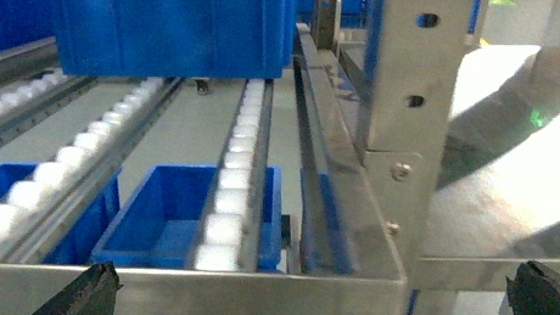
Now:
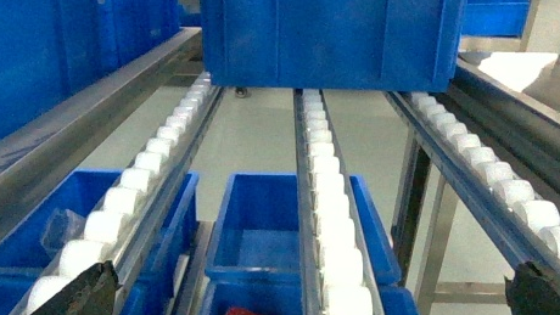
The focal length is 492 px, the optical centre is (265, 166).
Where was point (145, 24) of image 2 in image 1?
[22, 18]
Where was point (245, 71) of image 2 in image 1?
[90, 60]
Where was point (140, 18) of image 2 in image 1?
[16, 13]
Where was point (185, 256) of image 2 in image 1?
hidden
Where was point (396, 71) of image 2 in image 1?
[231, 58]
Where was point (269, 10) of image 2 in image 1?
[105, 2]
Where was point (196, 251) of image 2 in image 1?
hidden
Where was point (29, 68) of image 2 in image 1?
out of view
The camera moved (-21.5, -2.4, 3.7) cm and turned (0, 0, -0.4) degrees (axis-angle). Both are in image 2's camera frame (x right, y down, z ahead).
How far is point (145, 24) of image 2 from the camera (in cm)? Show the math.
In image 1: (22, 18)
Lens distortion: small
Without the rotation = (22, 18) rotated by (0, 0, 0.4) degrees = (23, 16)
Disparity in x = 23 - 145 = -122 px
Pixels from centre = 23 - 265 = -242 px
Depth = (focal length * move right - pixels from centre * move ahead) / disparity = (492 * (-21.5) - (-242) * 3.7) / (-122) = (-10578 - (-895.4)) / (-122) = -9682.6 / (-122) = 79.4 cm
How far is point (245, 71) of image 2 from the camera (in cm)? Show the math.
In image 1: (90, 60)
Lens distortion: small
Without the rotation = (90, 60) rotated by (0, 0, 0.4) degrees = (91, 59)
Disparity in x = 91 - 245 = -154 px
Pixels from centre = 91 - 265 = -174 px
Depth = (focal length * move right - pixels from centre * move ahead) / disparity = (492 * (-21.5) - (-174) * 3.7) / (-154) = (-10578 - (-643.8)) / (-154) = -9934.2 / (-154) = 64.5 cm
